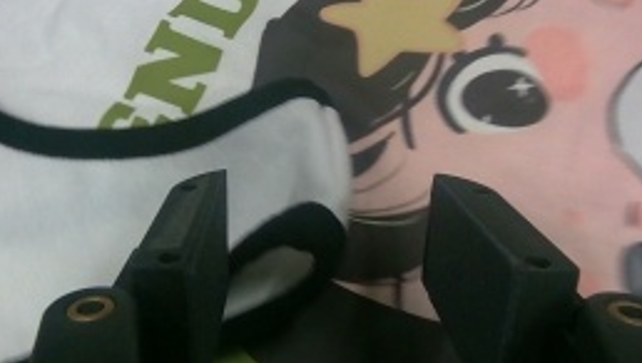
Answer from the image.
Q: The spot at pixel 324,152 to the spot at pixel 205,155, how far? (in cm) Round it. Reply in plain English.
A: The spot at pixel 324,152 and the spot at pixel 205,155 are 3cm apart.
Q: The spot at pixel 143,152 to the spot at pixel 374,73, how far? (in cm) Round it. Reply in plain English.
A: The spot at pixel 143,152 and the spot at pixel 374,73 are 7cm apart.
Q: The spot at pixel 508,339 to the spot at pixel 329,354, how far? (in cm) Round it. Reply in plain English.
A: The spot at pixel 508,339 and the spot at pixel 329,354 are 6cm apart.
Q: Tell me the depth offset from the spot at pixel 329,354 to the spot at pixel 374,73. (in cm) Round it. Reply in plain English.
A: Compared with the spot at pixel 329,354, the spot at pixel 374,73 is farther from the lens by 2cm.
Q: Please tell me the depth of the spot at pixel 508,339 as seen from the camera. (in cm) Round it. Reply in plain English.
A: Along the camera's viewing axis, the spot at pixel 508,339 is 7cm out.
